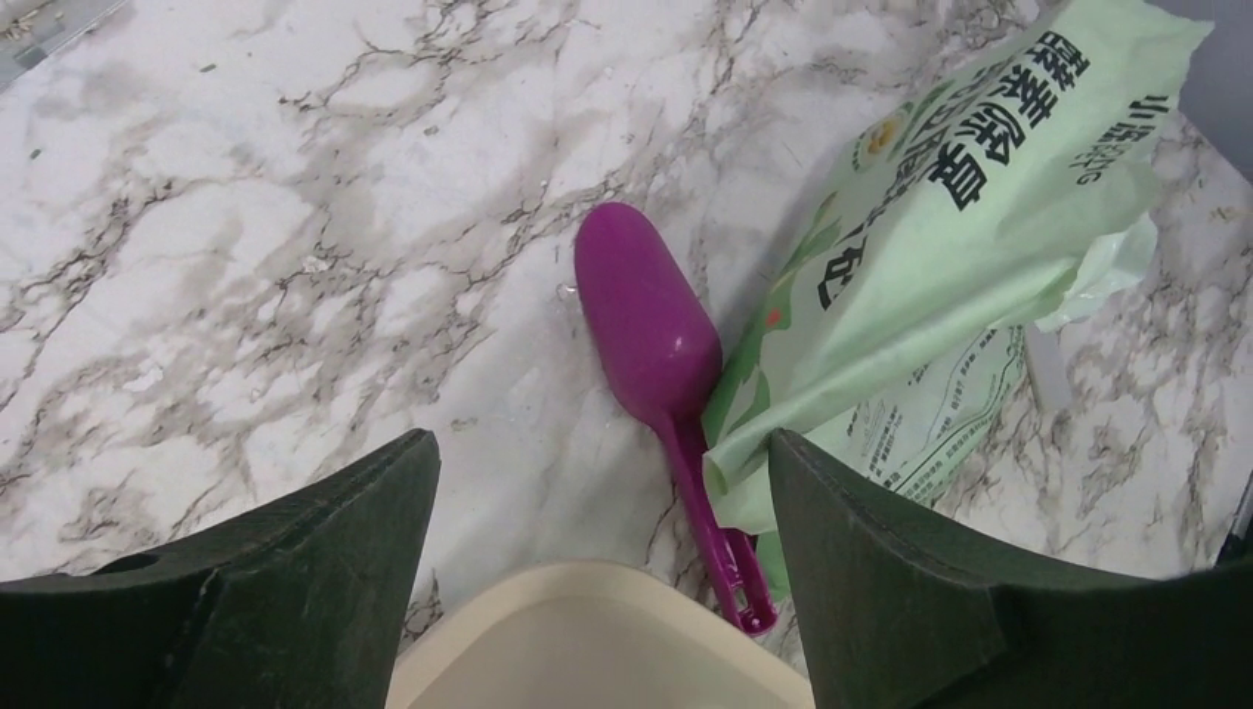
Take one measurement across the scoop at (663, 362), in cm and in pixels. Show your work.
Actual size ≈ 23.2 cm
Opposite edges: (609, 202), (756, 632)
Apparent size = √((756 − 609)² + (632 − 202)²) = 454 px
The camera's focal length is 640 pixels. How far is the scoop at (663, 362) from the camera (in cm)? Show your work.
Distance from the camera = focal length × actual size / apparent size = 640 × 23.2 / 454 = 32.7 cm
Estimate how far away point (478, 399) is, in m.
0.317
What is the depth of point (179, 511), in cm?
27.5
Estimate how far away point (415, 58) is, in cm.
33.4
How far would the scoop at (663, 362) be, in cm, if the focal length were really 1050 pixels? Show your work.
Distance from the camera = focal length × actual size / apparent size = 1050 × 23.2 / 454 = 53.7 cm
